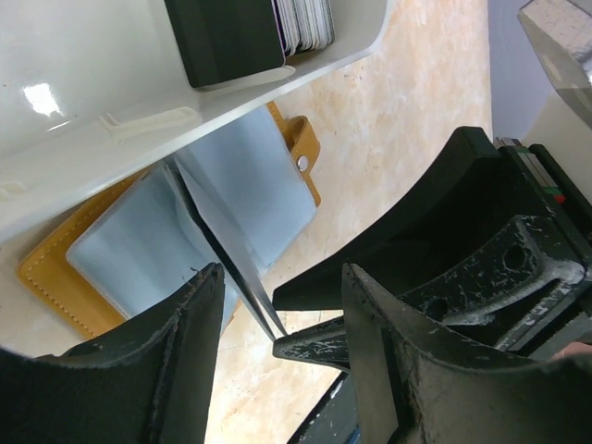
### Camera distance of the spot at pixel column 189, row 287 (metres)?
About 0.116m

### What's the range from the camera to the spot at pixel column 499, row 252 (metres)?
About 0.128m

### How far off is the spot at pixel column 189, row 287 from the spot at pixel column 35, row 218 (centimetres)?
About 4.6cm

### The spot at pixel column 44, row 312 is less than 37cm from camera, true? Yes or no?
Yes

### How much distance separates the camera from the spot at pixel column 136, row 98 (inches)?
About 6.8in

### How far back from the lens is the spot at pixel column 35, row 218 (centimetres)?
About 8.1cm

